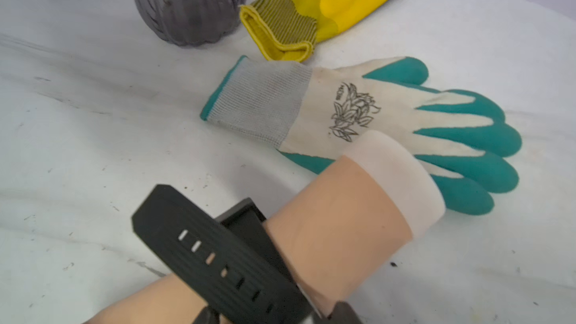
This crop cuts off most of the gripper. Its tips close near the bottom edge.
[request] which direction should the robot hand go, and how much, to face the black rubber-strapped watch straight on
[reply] 0.7 inches to the left and 0.6 inches up
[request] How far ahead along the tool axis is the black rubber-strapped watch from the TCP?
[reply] 0.4 inches
